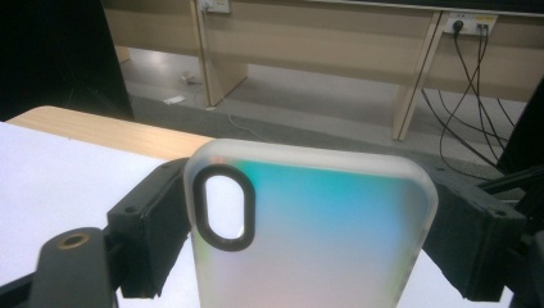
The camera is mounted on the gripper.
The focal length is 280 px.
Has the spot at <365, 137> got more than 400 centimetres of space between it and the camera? Nope.
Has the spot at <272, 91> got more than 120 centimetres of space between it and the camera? Yep.
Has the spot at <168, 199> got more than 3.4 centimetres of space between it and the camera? Yep.
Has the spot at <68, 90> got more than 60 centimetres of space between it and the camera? Yep.
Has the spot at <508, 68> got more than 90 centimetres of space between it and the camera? Yep.
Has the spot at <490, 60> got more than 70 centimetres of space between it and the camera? Yep.
